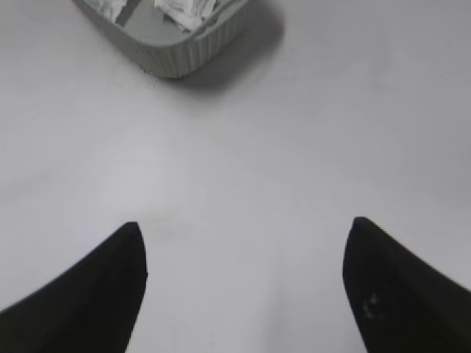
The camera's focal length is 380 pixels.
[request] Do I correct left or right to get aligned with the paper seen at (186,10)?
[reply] left
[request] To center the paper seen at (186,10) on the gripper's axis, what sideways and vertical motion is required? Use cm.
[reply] 5.5 centimetres to the left; 6.1 centimetres up
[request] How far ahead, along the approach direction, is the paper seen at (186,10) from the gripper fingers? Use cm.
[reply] ~31.8 centimetres
